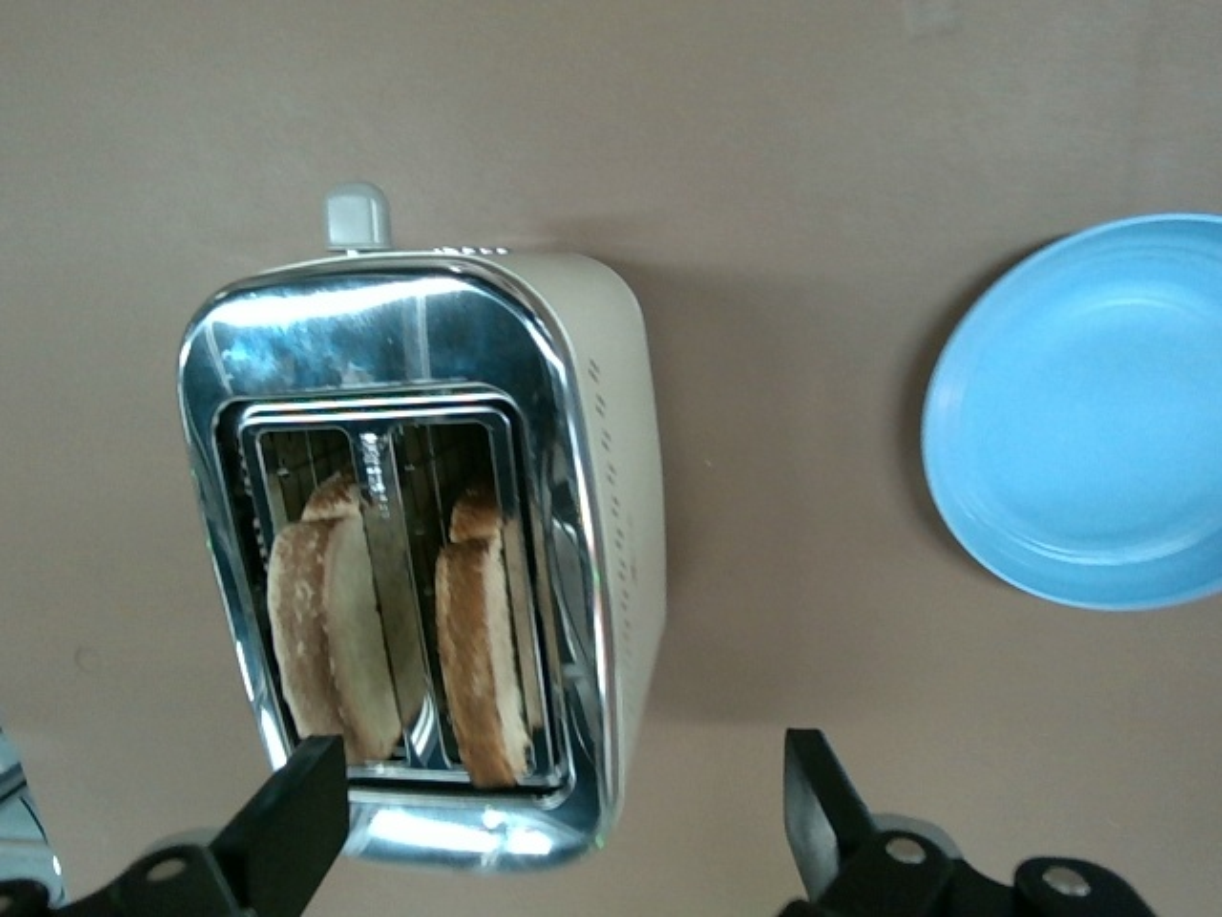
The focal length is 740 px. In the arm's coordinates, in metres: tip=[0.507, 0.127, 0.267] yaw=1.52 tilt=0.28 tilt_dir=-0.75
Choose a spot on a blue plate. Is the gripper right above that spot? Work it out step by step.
Blue plate: at (1072, 434)
Where the gripper would land: (685, 433)
Offset right in the image ≈ 0.202 m
Offset up in the image ≈ 0.006 m
Image right, in the arm's axes = (cos(yaw), sin(yaw)) = (cos(1.52), sin(1.52)) = (0.051, 0.999)
Image up, in the arm's axes = (-sin(yaw), cos(yaw)) = (-0.999, 0.051)
Move = offset right · image right + offset up · image up = 0.202 · (0.051, 0.999) + 0.006 · (-0.999, 0.051) = (0.004, 0.202) m
Target = tip + move = (0.507, 0.127) + (0.004, 0.202) = (0.511, 0.329) m
Distance to move = √(0.004² + 0.202²) = 0.202 m
Lined up (within 0.02 m)? 0.202 ≥ 0.02, so no
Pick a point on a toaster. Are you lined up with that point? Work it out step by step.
Toaster: at (417, 373)
Where the gripper would land: (685, 433)
Offset right in the image ≈ -0.072 m
Offset up in the image ≈ 0.066 m
Image right, in the arm's axes = (cos(yaw), sin(yaw)) = (cos(1.52), sin(1.52)) = (0.051, 0.999)
Image up, in the arm's axes = (-sin(yaw), cos(yaw)) = (-0.999, 0.051)
Move = offset right · image right + offset up · image up = -0.072 · (0.051, 0.999) + 0.066 · (-0.999, 0.051) = (-0.070, -0.069) m
Target = tip + move = (0.507, 0.127) + (-0.070, -0.069) = (0.437, 0.058) m
Distance to move = √((-0.070)² + (-0.069)²) = 0.098 m
Lined up (within 0.02 m)? 0.098 ≥ 0.02, so no
